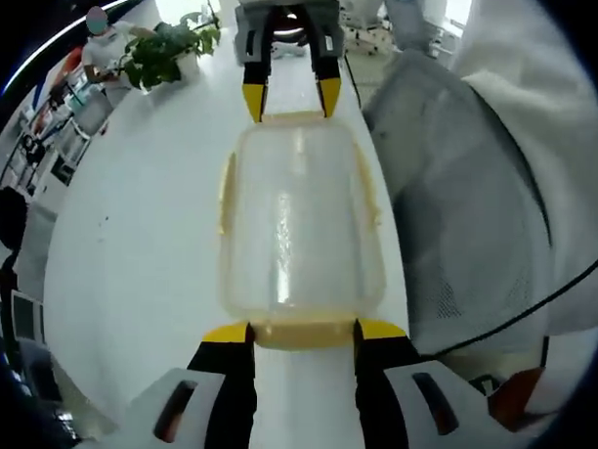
Prompt: Please compare the white bench at x=140, y=244 and the point at x=436, y=342 and say which is nearer to the camera.
Response: point at x=436, y=342

Prompt: Compute the depth of the point at x=423, y=155 in camera coordinates. (in cm) Number only.
Response: 25.2

Prompt: For this image, determine the depth of the point at x=378, y=188. (in cm) Number only.
Response: 28.9

